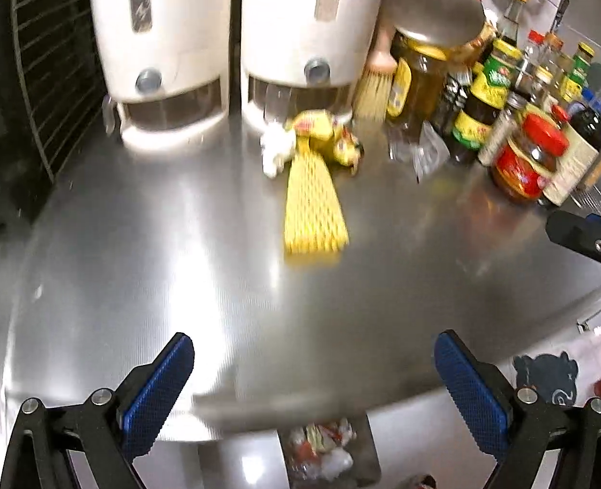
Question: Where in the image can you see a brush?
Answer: (376, 81)

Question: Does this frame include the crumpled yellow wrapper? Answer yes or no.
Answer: Yes

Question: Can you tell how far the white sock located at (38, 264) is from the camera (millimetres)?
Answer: This photo doesn't show any white sock.

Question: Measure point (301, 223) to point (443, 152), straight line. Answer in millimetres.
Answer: The distance is about 203 mm.

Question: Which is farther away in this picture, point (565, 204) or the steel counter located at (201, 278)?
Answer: Point (565, 204) sits farther back.

